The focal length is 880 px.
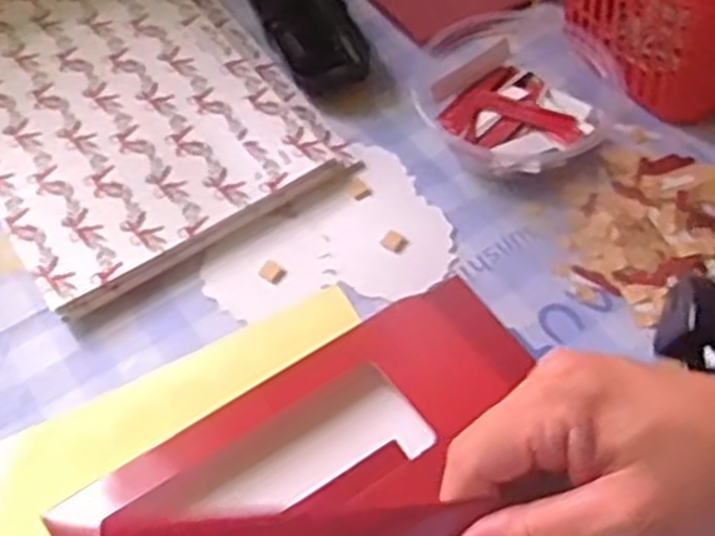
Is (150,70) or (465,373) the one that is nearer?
(465,373)

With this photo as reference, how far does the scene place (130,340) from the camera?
461 mm

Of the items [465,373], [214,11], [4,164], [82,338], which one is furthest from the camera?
[214,11]

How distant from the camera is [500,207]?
19.68 inches

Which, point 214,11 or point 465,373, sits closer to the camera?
point 465,373

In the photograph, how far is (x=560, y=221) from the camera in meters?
0.49

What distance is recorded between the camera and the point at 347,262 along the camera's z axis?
48.1 cm

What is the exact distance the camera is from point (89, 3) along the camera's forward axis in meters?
0.59

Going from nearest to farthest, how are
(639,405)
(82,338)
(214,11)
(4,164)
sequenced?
(639,405)
(82,338)
(4,164)
(214,11)

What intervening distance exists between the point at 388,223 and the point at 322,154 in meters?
0.06

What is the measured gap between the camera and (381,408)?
420 millimetres

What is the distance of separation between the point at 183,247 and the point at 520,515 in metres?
0.27

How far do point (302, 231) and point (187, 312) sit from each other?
7.9cm

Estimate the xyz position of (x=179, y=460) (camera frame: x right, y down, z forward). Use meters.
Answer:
(-0.084, 0.091, 0.415)

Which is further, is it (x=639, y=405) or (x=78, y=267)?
(x=78, y=267)

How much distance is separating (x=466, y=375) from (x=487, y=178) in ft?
0.44

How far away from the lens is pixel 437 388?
412 millimetres

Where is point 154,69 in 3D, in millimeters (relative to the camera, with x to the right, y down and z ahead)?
(-127, -124, 554)

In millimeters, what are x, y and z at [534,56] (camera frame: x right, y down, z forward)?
(112, -133, 562)

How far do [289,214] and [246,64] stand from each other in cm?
11.3

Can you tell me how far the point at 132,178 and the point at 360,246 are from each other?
0.14 m

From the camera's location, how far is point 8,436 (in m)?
0.43

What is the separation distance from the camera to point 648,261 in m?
0.47
